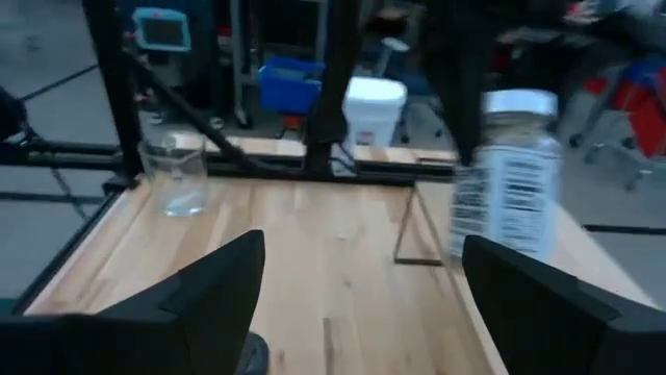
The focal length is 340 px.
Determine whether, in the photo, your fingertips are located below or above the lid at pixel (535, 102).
below
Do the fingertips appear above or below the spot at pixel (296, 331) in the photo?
above
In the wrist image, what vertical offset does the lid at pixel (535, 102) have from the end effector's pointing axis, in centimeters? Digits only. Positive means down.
-3.6
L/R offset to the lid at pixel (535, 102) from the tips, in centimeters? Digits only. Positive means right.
+10.0
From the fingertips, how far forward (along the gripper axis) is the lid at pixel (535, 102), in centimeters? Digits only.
9.5
